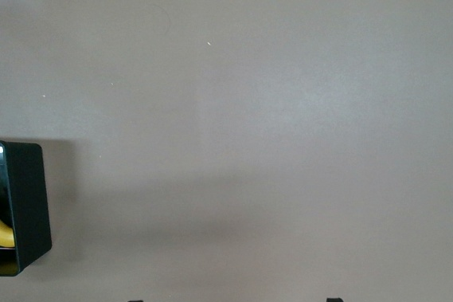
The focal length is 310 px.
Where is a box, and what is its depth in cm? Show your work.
Position in the image: (24, 207)
Edge pixels: (25, 143), (25, 267)
Size in the image = 267 - 143 = 124 px
Real size ≈ 22.5 cm
Depth = focal length · real size / size in the image = 310 · 22.5 / 124 = 56.2 cm
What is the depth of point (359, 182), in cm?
60.3
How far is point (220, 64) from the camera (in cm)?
56.8
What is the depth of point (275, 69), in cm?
56.7
